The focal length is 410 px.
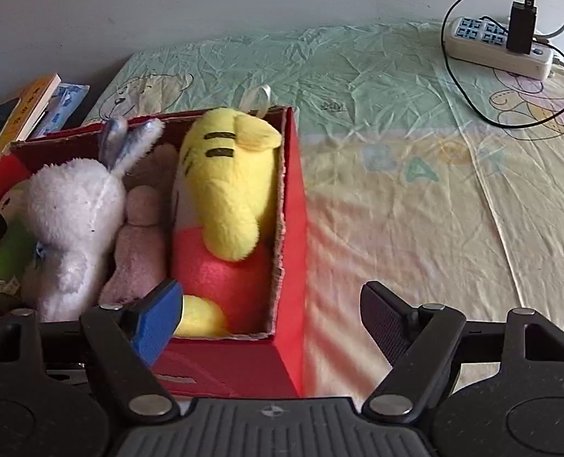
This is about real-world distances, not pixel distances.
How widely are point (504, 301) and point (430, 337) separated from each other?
28.3 cm

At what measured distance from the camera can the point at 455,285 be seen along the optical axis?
0.330m

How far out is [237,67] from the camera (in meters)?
0.599

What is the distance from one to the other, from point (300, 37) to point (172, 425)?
2.203ft

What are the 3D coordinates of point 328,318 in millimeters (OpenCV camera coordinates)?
(38, 75, 333)

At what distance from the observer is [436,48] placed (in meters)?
0.554

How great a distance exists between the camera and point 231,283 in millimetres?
231

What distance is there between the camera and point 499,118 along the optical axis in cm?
44.3

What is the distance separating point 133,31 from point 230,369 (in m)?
0.680

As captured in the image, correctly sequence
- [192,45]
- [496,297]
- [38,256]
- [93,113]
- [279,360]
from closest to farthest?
[279,360] < [38,256] < [496,297] < [93,113] < [192,45]

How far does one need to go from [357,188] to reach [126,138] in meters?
0.239

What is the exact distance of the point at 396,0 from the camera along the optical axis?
23.22 inches

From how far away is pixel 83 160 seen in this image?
9.86 inches

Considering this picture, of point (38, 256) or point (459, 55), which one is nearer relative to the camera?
point (38, 256)

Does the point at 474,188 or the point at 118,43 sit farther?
the point at 118,43

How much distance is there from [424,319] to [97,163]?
23.2 centimetres

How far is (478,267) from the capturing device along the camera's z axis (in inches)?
13.20

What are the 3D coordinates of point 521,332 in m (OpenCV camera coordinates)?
(0.052, 0.024, 0.077)

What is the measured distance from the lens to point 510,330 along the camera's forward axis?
7.9 cm

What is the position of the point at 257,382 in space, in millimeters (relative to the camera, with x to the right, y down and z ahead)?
(-15, 99, 252)

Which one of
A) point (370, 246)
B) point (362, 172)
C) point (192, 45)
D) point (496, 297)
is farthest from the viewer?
point (192, 45)

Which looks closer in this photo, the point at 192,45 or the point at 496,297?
the point at 496,297

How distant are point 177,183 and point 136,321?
0.600 feet
